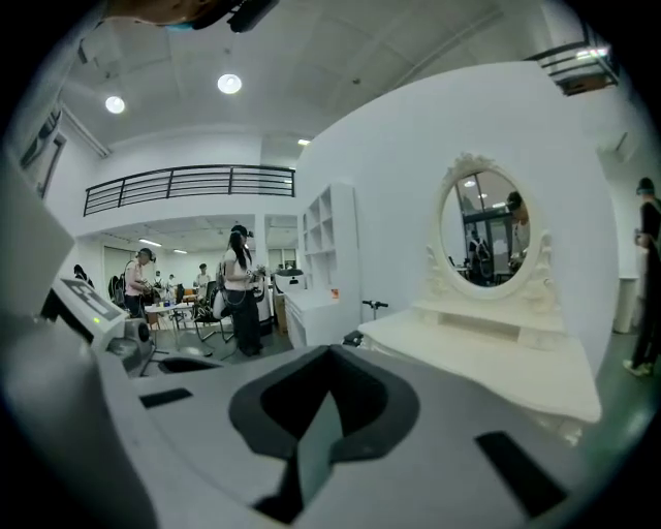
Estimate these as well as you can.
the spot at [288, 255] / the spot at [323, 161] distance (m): 3.25
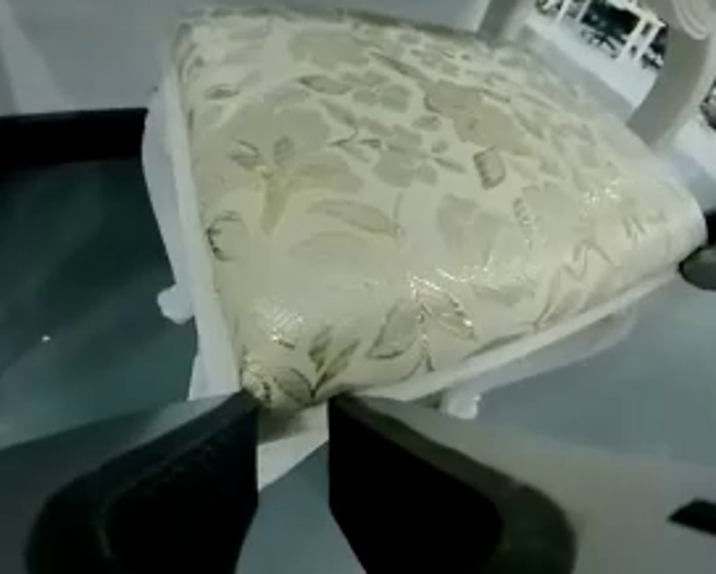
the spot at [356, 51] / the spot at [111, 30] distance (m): 0.51
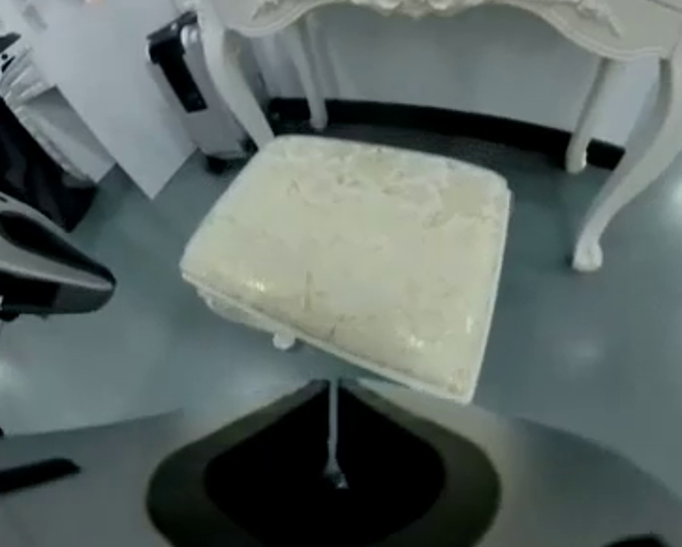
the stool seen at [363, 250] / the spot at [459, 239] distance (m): 0.09
